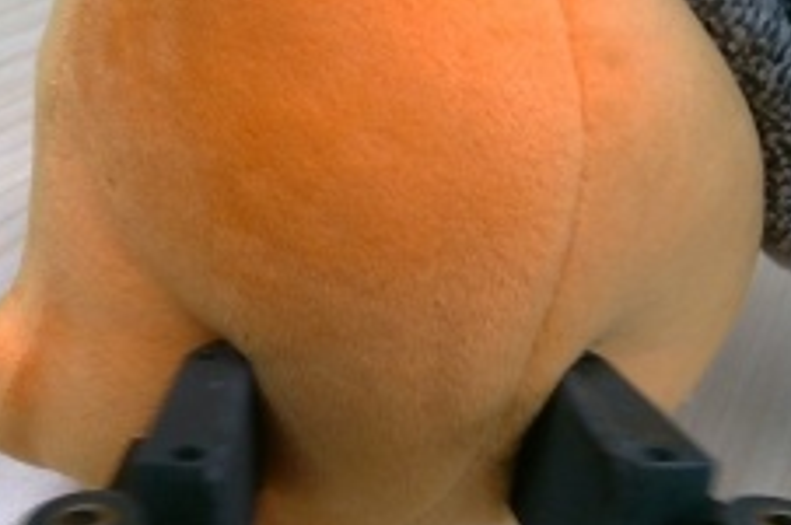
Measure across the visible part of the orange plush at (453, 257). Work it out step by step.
Real size ≈ 10.0 cm
Endpoints: (26, 257), (754, 257)
Size in the image = 754 - 26 = 728 px
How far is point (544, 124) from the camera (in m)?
0.07
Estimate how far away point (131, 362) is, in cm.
9.7
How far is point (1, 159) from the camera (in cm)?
20.9
